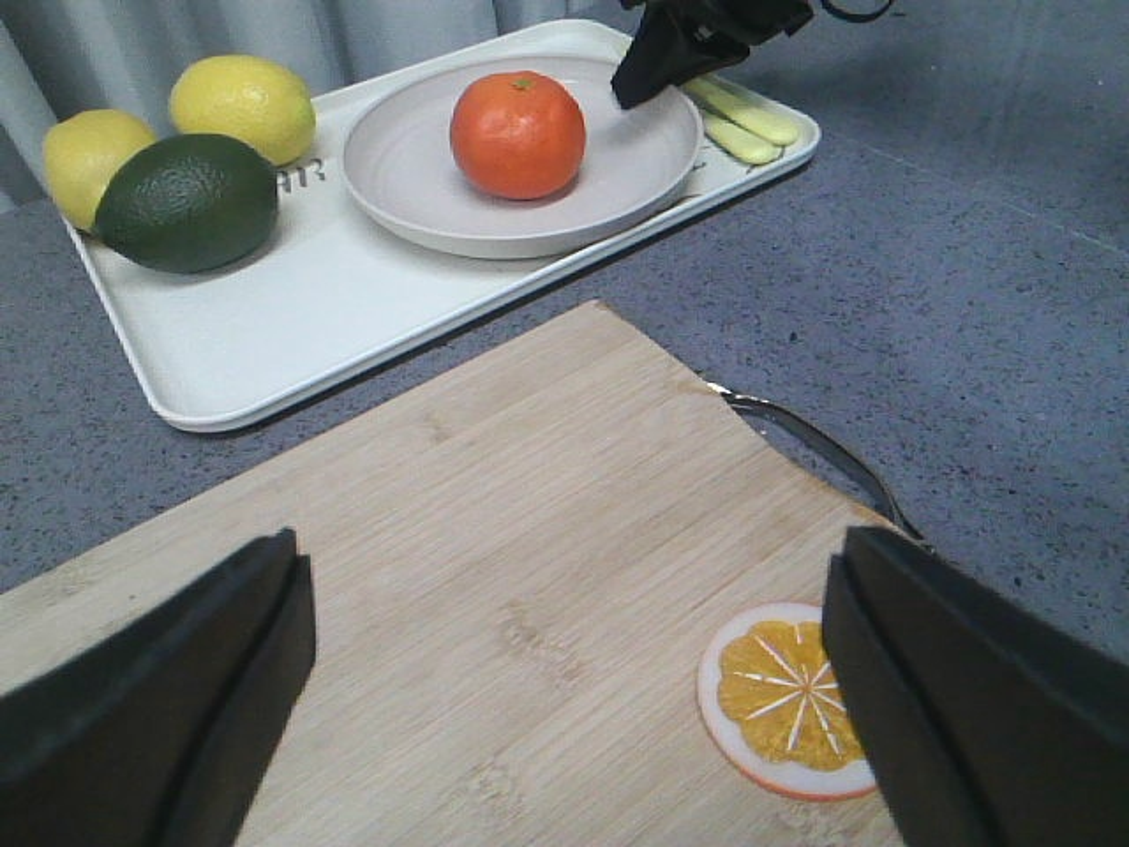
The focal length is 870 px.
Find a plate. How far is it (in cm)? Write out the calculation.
Location: (406, 180)
Edges: (343, 157), (695, 157)
Apparent size = 695 - 343 = 352 px
Physical size: about 19.5 cm
Distance from the camera = focal length * physical size / apparent size = 870 * 19.5 / 352 = 48.2 cm
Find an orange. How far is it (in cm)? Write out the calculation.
Location: (519, 133)
Edges: (450, 134), (584, 134)
Apparent size = 584 - 450 = 134 px
Physical size: about 6.9 cm
Distance from the camera = focal length * physical size / apparent size = 870 * 6.9 / 134 = 44.8 cm
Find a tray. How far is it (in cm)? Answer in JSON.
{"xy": [224, 348], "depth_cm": 39.7}
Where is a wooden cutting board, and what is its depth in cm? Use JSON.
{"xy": [535, 533], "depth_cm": 29.4}
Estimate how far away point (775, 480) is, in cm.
30.3
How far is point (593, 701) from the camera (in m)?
0.249
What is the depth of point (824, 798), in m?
0.223
